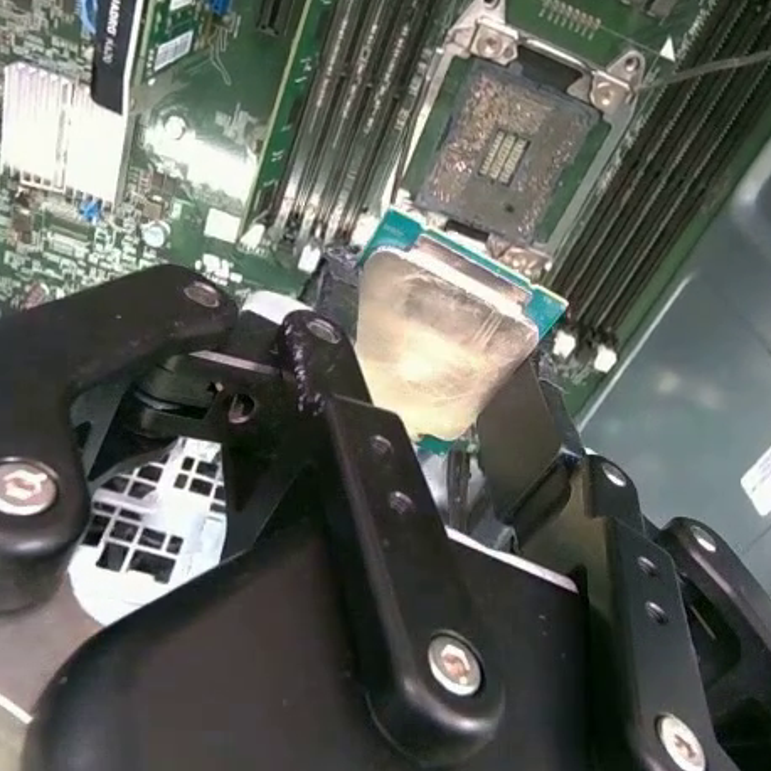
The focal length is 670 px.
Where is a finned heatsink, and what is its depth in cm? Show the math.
Position in the image: (63, 143)
Edges: (2, 120), (124, 144)
Apparent size = sqrt((124 - 2)^2 + (144 - 120)^2) = 124 px
Physical size ≈ 4.5 cm
Depth = focal length * physical size / apparent size = 670 * 4.5 / 124 = 24.3 cm
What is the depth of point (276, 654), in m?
0.062
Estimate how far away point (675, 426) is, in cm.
25.7
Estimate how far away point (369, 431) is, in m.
0.088
